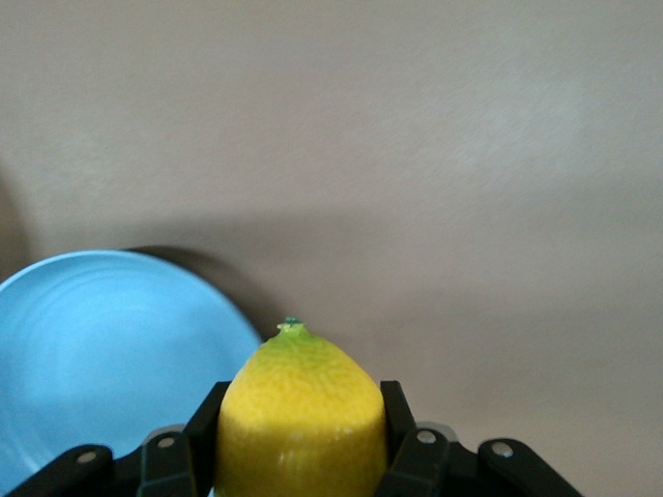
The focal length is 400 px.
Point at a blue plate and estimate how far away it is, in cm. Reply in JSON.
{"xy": [118, 341], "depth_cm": 25.0}
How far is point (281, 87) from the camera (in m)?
0.231
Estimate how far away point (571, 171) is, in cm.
23.2
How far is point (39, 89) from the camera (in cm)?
23.6
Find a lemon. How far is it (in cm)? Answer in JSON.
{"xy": [300, 434], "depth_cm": 11.5}
